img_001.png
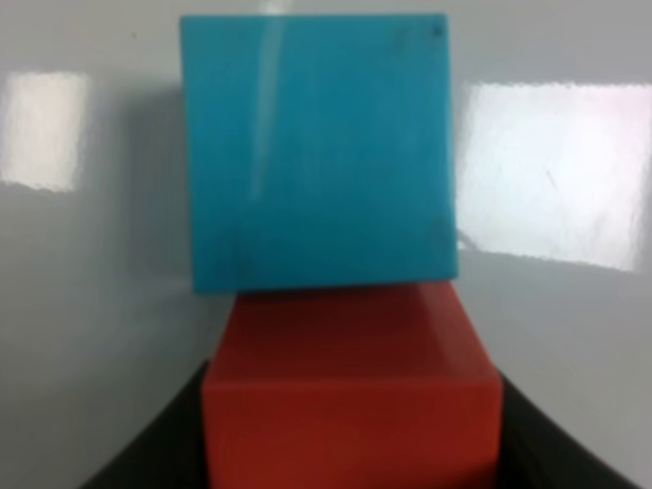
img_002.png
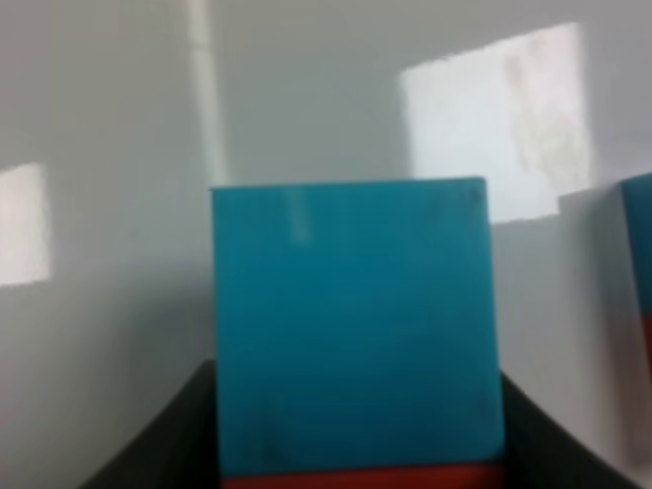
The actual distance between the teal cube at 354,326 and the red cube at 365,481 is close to 24 millimeters.
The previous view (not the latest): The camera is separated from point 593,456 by 96 millimeters.
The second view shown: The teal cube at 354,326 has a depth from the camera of 104 millimeters.
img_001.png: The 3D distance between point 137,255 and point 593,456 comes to 124 millimeters.
